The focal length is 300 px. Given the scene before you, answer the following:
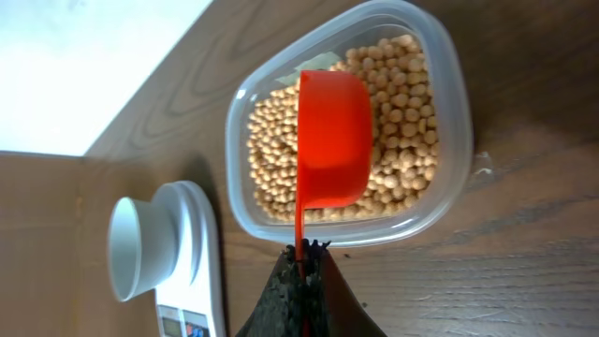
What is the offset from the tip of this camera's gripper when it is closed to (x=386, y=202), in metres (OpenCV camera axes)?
(0.048, -0.016, 0.068)

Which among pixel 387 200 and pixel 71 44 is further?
pixel 71 44

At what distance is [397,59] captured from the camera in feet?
0.52

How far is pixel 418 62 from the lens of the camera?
15.0 centimetres

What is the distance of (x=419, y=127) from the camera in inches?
5.85

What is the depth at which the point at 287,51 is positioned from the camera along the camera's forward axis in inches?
7.62

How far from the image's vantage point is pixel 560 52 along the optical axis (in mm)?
154

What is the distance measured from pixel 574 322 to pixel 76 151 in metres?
1.18

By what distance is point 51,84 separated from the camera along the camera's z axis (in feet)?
1.91

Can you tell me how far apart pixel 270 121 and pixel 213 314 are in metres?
0.23

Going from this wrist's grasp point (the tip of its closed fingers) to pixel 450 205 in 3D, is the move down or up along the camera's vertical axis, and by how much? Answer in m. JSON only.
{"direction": "up", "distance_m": 0.019}

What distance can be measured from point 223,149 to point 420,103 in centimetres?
27.1

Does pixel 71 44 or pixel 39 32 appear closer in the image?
pixel 39 32

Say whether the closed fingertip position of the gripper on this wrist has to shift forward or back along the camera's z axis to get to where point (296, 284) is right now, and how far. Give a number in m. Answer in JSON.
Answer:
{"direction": "back", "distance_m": 0.018}

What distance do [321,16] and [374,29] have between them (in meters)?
0.13

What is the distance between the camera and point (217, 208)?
373 mm

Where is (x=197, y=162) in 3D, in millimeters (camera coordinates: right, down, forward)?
(-136, -6, 418)

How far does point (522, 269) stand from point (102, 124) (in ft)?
2.97

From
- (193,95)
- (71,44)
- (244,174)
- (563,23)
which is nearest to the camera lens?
(563,23)

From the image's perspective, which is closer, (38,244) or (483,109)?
(483,109)

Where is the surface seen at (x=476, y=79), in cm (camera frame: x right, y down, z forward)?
(10.7, -5.2, 18.0)

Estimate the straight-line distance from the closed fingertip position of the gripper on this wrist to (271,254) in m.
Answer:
0.21

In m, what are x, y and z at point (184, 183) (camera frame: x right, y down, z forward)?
(-0.145, 0.022, 0.392)

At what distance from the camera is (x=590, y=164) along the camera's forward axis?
0.14 meters

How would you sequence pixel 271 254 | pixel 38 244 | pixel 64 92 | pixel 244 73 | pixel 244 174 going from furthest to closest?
pixel 38 244, pixel 64 92, pixel 244 73, pixel 271 254, pixel 244 174

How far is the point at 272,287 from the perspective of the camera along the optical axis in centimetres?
7.6

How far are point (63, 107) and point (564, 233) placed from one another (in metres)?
0.86
